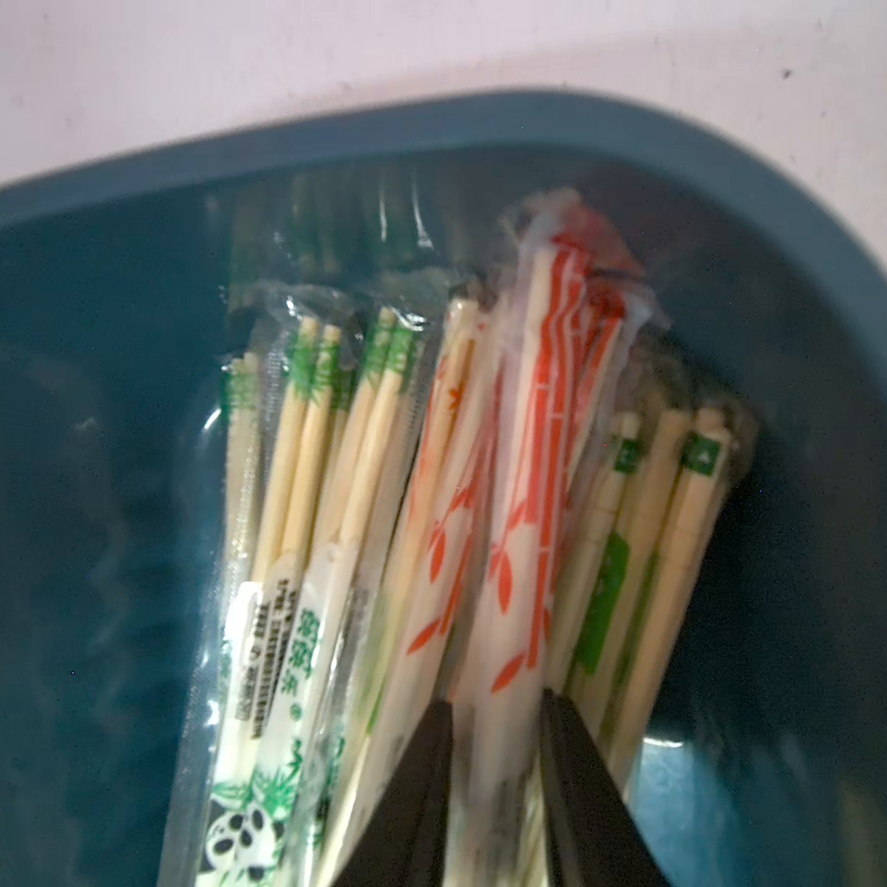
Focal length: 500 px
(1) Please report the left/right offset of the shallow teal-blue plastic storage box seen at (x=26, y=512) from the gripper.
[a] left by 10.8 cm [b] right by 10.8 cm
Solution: a
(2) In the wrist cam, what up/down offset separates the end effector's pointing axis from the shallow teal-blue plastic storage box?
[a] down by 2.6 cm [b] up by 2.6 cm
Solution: b
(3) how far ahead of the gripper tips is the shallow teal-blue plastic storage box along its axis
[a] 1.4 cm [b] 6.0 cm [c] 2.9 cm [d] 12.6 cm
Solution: c
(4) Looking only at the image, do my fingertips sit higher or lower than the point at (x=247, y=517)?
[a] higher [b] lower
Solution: b
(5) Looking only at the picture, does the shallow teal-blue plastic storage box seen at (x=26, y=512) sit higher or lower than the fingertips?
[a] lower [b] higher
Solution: b
